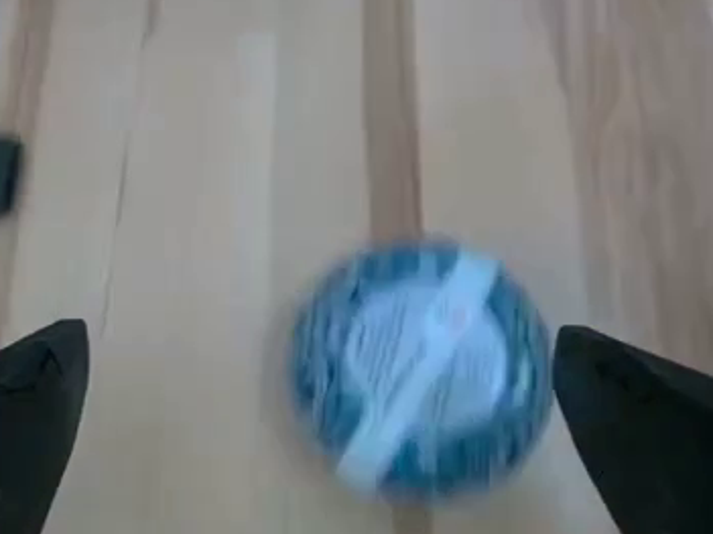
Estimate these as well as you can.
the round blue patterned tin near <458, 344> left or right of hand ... Right
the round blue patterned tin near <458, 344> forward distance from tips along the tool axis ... 3.7 centimetres
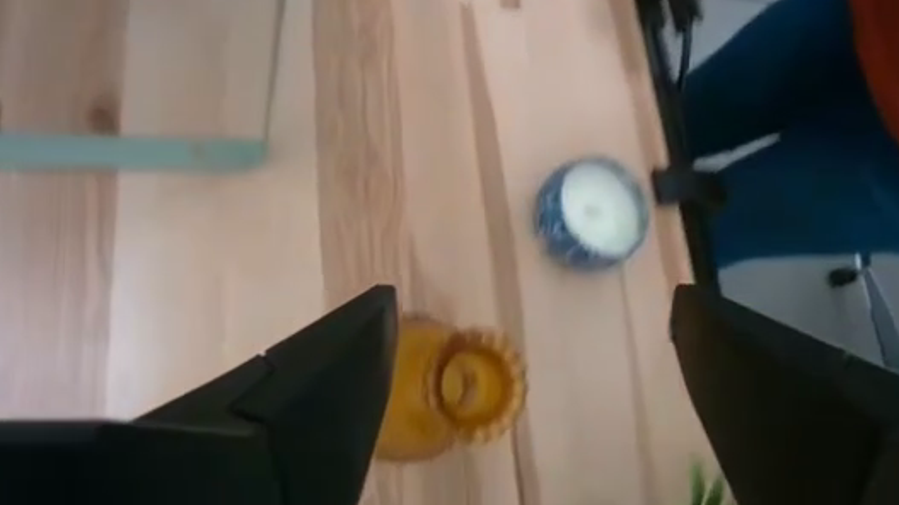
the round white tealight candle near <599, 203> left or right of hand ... Right
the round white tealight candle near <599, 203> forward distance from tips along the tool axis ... 22.2 centimetres
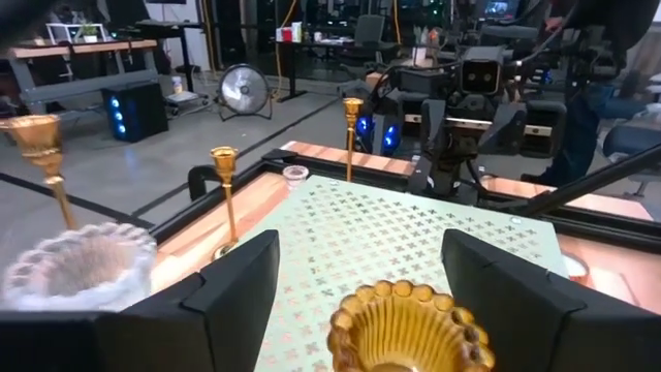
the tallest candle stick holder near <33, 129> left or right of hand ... Left
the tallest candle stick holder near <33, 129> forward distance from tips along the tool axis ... 13.2 centimetres
